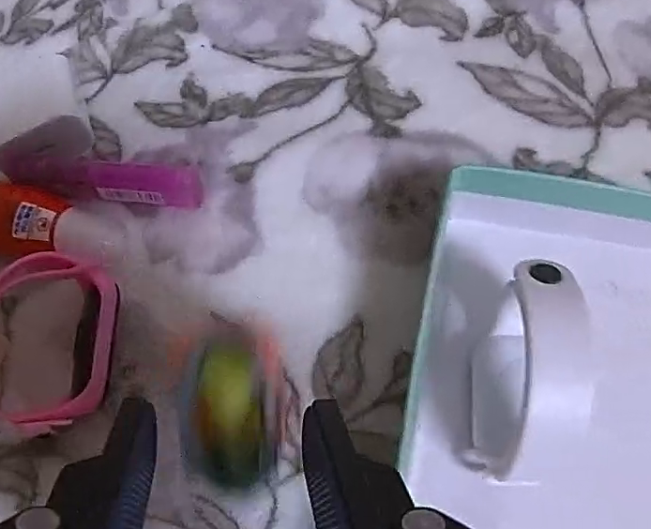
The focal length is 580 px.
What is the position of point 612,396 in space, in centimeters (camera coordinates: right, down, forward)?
(9.9, 4.3, 17.5)

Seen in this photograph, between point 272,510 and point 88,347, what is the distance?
8.0 cm

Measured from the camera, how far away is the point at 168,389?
0.184m

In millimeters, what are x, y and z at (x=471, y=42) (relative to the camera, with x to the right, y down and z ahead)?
(69, -99, 242)

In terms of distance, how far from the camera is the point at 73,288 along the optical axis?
200 millimetres

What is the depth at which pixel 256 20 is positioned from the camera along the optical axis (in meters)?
0.244

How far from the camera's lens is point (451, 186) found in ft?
0.578

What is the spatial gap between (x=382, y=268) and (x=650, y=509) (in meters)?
0.128

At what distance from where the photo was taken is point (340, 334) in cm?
19.1

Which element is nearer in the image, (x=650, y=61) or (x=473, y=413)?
(x=473, y=413)

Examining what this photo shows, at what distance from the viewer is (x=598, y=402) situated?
0.175 m

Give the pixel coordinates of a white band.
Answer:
(532, 362)

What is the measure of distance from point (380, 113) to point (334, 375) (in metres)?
0.107

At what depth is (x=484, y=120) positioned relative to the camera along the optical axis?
224 mm

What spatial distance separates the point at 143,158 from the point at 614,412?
0.660 ft

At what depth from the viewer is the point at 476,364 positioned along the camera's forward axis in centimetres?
17.8

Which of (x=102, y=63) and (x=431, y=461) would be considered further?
(x=102, y=63)

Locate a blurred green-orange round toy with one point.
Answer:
[232,414]

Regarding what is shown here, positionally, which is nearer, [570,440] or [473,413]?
[570,440]
